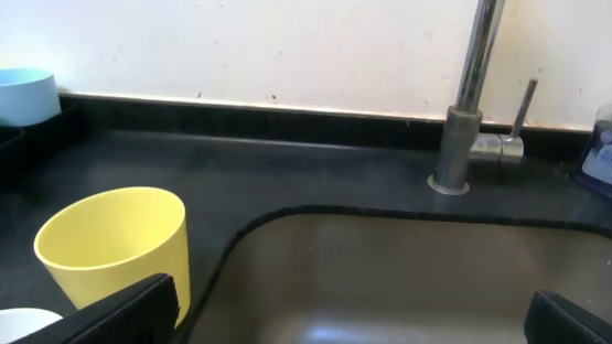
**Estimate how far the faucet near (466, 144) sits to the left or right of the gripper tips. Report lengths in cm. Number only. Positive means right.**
11.9

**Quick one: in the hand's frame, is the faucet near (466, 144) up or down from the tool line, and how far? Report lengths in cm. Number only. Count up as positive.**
-7.9

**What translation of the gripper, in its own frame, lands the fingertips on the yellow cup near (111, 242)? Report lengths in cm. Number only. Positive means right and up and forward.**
-16.5, -7.9, 12.1

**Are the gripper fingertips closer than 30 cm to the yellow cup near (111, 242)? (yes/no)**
Yes.

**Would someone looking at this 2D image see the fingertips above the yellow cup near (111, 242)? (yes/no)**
No.

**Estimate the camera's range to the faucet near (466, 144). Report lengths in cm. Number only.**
38.8

